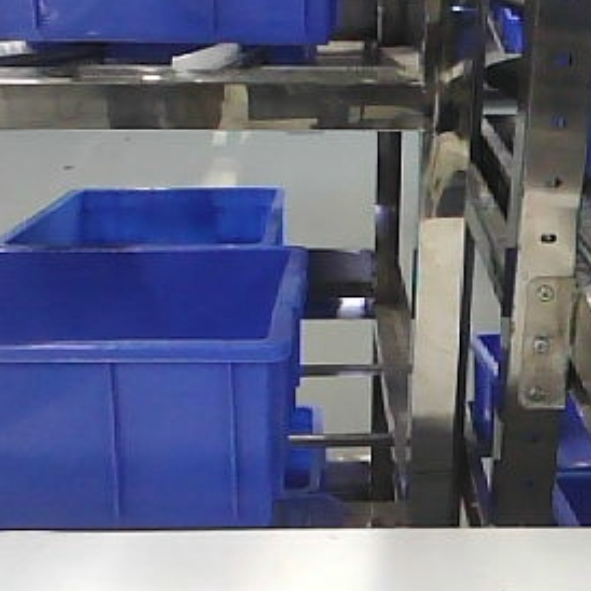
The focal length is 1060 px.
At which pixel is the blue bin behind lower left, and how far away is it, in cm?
(139, 214), 161.5 cm
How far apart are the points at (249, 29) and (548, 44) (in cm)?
47.4
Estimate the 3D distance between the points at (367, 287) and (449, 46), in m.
0.930
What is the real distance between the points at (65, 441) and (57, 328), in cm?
32.9
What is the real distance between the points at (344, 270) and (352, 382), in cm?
69.9
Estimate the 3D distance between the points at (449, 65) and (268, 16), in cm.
45.1
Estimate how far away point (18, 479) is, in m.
0.909
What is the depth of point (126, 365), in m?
0.874
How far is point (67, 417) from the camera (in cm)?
89.2
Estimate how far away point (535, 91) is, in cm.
80.4
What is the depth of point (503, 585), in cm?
79.5
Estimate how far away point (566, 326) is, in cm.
89.3
